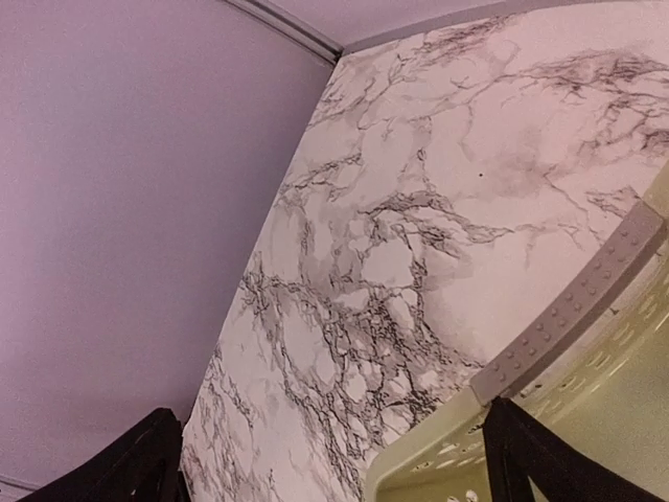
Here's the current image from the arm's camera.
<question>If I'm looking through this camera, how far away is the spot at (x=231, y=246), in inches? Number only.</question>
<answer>22.2</answer>
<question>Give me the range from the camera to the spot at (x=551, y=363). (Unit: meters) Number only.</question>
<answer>0.085</answer>
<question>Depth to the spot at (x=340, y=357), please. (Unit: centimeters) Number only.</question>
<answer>28.8</answer>
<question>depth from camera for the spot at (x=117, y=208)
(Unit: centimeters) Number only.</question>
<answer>47.0</answer>
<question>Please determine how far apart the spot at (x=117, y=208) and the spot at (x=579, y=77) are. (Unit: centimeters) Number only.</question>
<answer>56.0</answer>
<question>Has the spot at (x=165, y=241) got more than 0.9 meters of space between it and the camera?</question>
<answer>No.</answer>
